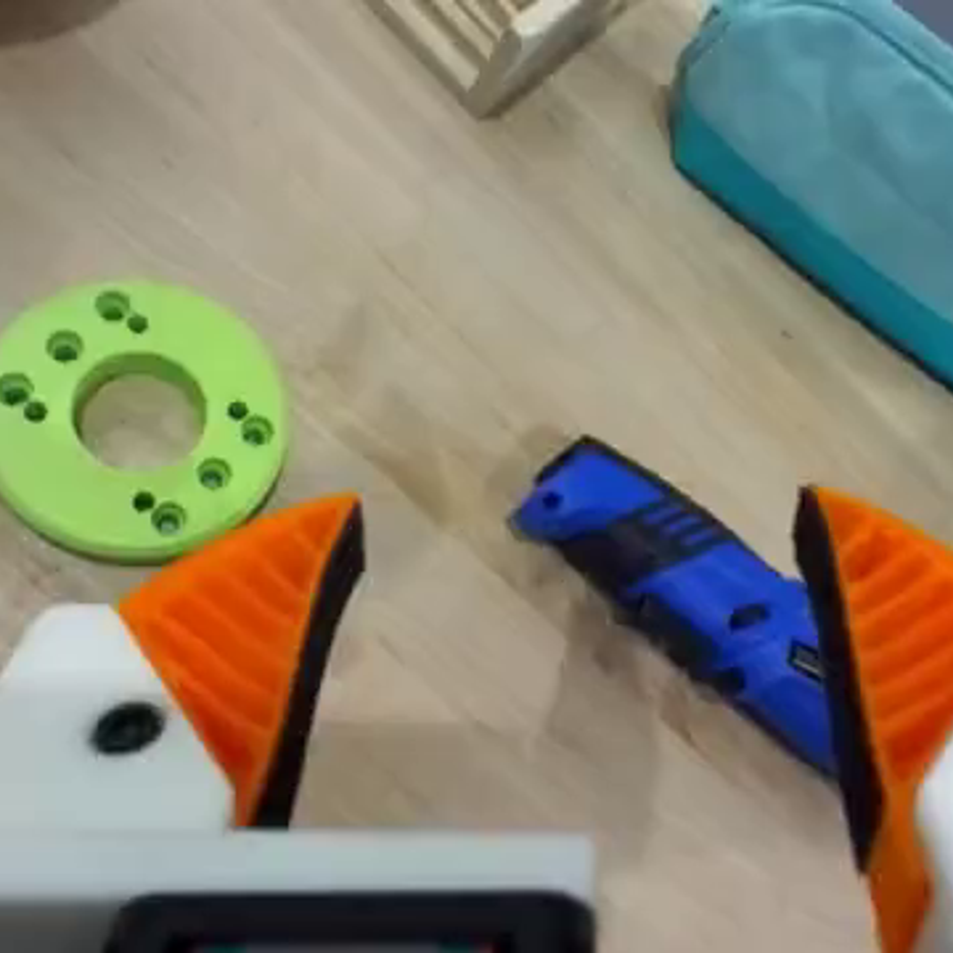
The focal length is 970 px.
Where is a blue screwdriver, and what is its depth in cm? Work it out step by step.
Pixel: (681, 581)
Opposite edges: (665, 649), (745, 547)
Size in pixels = √((745 − 665)² + (649 − 547)²) = 130 px
Real size ≈ 4.8 cm
Depth = focal length × real size / size in pixels = 970 × 4.8 / 130 = 35.8 cm
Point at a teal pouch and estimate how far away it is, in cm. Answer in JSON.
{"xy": [914, 186], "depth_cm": 40.3}
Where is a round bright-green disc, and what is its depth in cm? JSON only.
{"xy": [125, 416], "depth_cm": 30.8}
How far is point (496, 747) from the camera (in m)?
0.336
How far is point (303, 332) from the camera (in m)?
0.342
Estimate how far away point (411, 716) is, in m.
0.326
